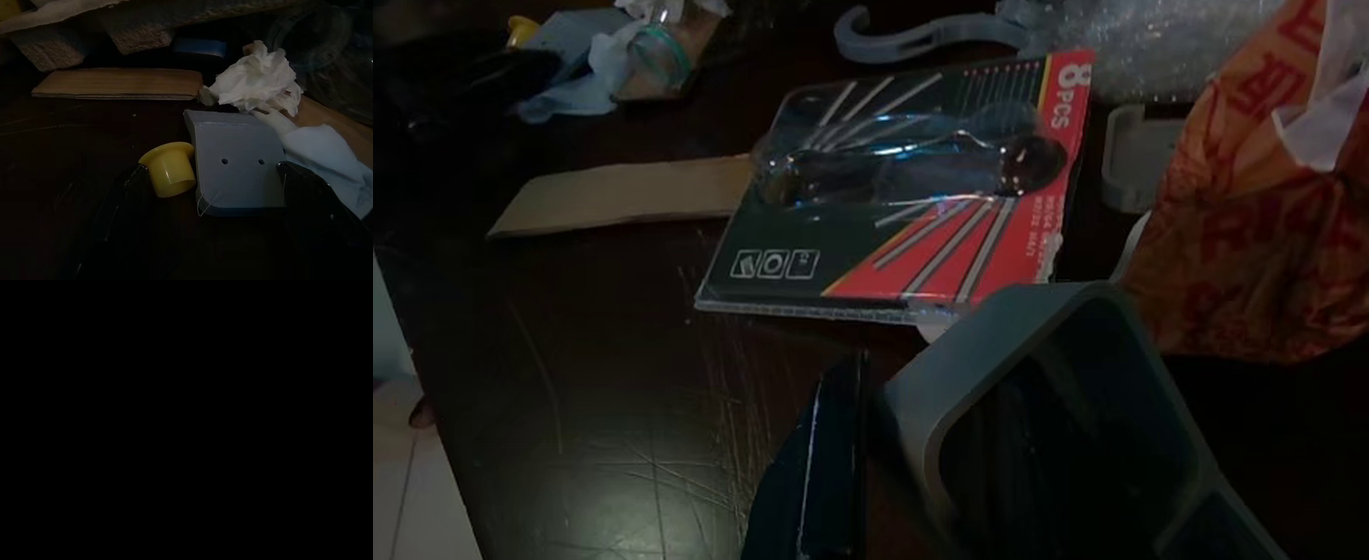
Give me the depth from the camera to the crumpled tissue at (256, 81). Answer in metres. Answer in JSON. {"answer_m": 0.161}
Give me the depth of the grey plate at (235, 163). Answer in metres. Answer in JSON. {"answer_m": 0.115}
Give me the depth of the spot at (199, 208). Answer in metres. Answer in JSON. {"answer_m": 0.112}
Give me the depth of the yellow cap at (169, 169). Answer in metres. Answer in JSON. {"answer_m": 0.110}
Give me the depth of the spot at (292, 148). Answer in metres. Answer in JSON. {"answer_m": 0.125}
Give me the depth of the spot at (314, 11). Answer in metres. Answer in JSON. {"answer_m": 0.172}
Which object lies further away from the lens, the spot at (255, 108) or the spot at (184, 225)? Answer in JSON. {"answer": "spot at (255, 108)"}
